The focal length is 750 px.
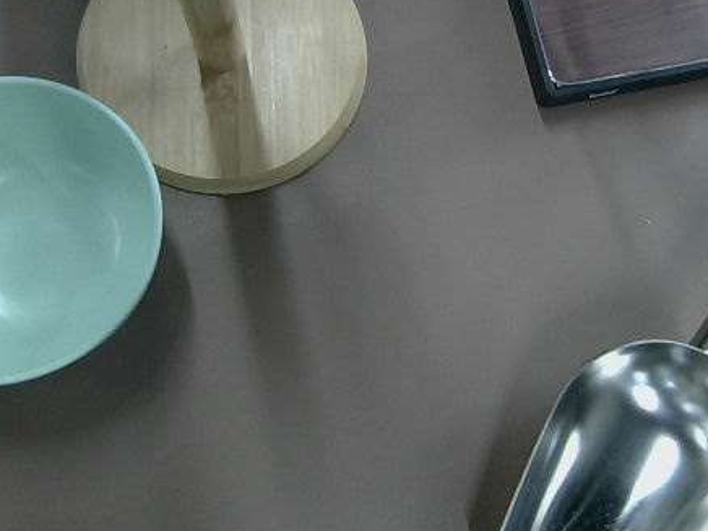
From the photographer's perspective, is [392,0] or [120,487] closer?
[120,487]

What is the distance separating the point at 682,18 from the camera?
0.409 m

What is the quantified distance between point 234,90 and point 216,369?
14.1 centimetres

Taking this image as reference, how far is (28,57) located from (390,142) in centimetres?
19.3

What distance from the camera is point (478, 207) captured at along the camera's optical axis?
0.388 metres

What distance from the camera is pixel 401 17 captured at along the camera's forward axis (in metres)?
0.406

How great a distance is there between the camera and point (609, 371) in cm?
34.4

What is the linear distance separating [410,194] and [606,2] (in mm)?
157

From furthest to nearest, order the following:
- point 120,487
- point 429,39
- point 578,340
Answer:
point 429,39
point 578,340
point 120,487

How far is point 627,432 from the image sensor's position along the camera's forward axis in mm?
349

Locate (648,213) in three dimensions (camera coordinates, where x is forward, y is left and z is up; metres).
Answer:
(0.392, -0.156, 0.027)

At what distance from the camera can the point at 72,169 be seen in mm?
364

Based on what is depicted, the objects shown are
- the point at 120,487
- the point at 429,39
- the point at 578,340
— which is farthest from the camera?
the point at 429,39

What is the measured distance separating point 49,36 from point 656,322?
34.9 cm

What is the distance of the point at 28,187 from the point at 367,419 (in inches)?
7.83

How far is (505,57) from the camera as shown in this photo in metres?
0.405

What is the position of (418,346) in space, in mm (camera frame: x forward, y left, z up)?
(374, -32, -40)

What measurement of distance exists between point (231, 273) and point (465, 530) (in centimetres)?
16.7

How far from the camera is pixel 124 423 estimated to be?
36.1cm

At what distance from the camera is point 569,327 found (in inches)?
14.93

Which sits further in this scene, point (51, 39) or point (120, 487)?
point (51, 39)

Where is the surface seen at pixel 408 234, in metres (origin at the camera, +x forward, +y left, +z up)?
(0.384, -0.028, 0.016)

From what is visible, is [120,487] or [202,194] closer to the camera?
[120,487]
